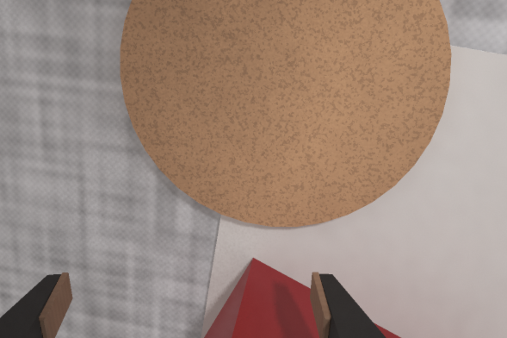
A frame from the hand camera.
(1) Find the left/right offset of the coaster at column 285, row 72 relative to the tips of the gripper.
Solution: 27 millimetres to the right
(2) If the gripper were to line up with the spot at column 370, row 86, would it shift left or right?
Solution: right
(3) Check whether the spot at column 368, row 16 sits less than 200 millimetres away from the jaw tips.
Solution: yes
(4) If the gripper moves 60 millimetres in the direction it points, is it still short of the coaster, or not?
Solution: no
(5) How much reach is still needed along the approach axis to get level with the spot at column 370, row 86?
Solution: 24 millimetres
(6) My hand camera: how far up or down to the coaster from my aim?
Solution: 53 millimetres up
